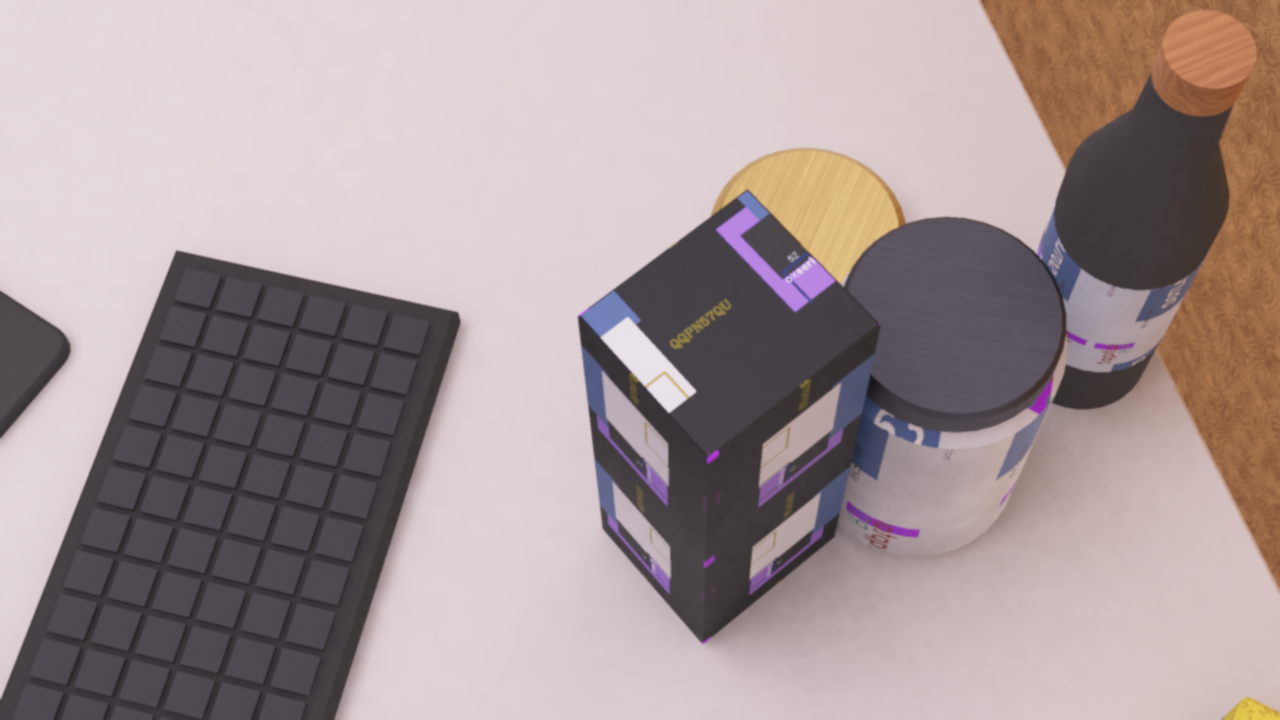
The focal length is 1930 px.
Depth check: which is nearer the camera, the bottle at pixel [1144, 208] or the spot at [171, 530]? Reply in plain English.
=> Of the bottle at pixel [1144, 208] and the spot at [171, 530], nearest the camera position is the bottle at pixel [1144, 208].
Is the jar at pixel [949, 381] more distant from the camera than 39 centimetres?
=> yes
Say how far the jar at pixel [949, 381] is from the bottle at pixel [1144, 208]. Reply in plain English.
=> A straight line from the jar at pixel [949, 381] to the bottle at pixel [1144, 208] would be 9.4 centimetres long.
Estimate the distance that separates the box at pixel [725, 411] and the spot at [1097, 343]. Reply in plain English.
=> Straight-line distance, the box at pixel [725, 411] to the spot at [1097, 343]: 22.5 centimetres.
